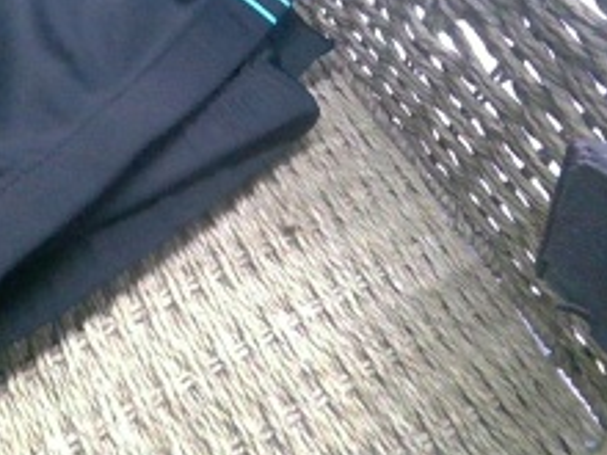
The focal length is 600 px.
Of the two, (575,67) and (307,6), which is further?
(307,6)

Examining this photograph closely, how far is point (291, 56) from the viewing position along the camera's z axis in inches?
9.48

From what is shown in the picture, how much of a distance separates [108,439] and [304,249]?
9.4 cm

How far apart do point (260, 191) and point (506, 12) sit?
10.1 centimetres

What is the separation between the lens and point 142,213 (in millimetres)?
200

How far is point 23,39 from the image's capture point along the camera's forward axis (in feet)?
0.679

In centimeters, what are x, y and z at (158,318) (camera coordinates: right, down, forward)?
(-5.0, 3.1, 20.2)

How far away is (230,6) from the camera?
22.0cm

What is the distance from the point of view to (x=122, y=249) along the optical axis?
194 millimetres

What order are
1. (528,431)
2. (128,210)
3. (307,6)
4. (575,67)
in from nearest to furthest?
(575,67)
(128,210)
(528,431)
(307,6)

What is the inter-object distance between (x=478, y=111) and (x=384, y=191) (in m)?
0.051

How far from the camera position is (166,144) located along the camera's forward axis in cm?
20.3

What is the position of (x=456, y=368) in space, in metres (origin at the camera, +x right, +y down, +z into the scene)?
(0.051, 0.048, 0.219)

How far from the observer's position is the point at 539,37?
171 mm

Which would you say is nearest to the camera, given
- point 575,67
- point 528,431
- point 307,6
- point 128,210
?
point 575,67

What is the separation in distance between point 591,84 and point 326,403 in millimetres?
122

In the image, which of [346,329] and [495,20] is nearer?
[495,20]

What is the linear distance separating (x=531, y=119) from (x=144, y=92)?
0.123 meters

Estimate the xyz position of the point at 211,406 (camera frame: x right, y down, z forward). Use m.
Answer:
(-0.031, 0.059, 0.196)

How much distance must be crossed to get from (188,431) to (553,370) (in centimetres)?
12.8

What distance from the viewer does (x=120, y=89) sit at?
0.203 m

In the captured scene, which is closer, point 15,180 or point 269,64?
point 15,180

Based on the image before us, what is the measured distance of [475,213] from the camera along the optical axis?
9.10 inches
